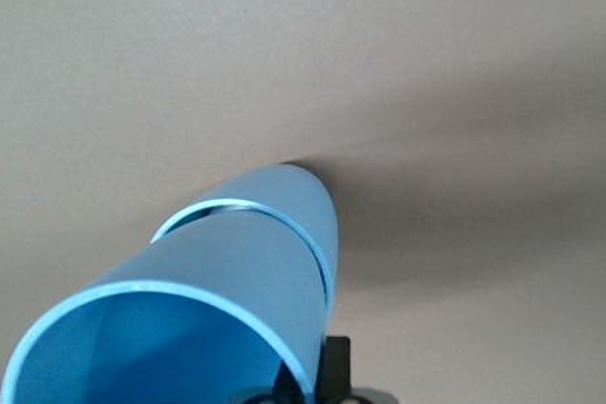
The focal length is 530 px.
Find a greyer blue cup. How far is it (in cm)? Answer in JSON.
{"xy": [194, 323], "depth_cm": 20.4}
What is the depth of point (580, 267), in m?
0.314
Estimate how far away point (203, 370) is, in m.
0.191
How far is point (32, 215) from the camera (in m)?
0.334
